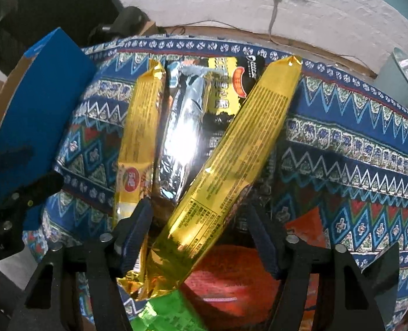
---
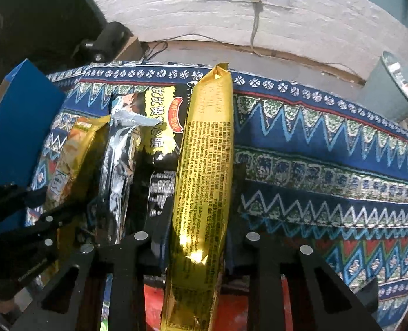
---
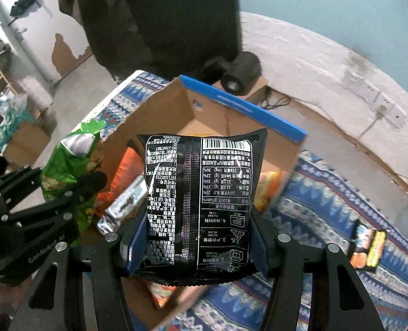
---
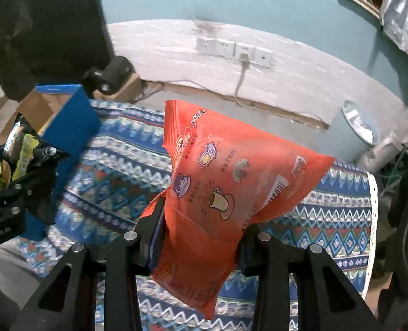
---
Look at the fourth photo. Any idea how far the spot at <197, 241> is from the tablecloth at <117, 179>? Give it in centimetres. 24.9 centimetres
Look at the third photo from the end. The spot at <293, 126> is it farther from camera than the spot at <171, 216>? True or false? true
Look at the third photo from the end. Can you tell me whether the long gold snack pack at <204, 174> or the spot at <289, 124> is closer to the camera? the long gold snack pack at <204, 174>
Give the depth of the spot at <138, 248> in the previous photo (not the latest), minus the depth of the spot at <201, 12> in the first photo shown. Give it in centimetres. -50.3 centimetres
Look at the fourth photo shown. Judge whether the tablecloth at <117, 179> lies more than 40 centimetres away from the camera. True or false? false
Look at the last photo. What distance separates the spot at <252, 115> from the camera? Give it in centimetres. 86.4 centimetres
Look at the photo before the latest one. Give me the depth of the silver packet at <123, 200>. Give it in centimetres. 21.2 centimetres
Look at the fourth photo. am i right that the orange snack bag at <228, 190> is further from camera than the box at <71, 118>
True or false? false
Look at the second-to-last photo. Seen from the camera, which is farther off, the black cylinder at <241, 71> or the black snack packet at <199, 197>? the black cylinder
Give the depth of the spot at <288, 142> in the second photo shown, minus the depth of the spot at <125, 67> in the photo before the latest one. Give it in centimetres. -39.9 centimetres
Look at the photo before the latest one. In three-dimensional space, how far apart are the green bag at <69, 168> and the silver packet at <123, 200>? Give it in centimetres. 10.0 centimetres
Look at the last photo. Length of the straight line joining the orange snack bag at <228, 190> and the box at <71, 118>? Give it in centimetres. 33.2 centimetres
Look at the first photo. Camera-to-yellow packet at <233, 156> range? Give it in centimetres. 11.2 centimetres
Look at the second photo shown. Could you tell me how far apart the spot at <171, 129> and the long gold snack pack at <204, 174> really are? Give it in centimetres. 6.5 centimetres
